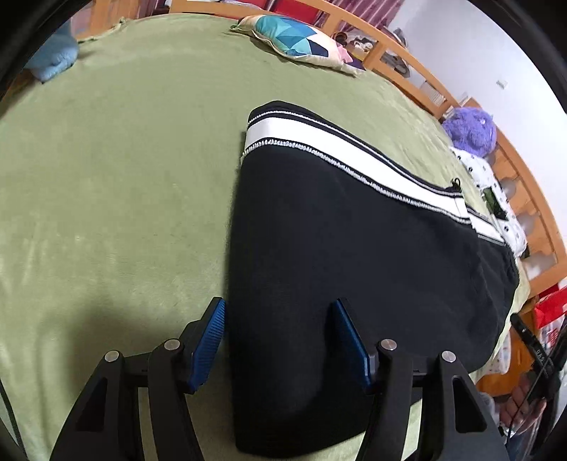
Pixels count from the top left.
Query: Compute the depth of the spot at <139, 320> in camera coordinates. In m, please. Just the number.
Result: 0.090
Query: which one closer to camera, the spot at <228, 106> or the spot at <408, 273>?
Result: spot at <408, 273>
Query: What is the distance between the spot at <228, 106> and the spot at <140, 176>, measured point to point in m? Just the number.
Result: 0.134
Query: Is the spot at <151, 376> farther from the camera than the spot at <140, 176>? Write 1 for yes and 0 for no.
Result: 0
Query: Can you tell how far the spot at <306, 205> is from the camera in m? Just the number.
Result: 0.130
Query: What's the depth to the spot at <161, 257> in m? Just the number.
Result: 0.110
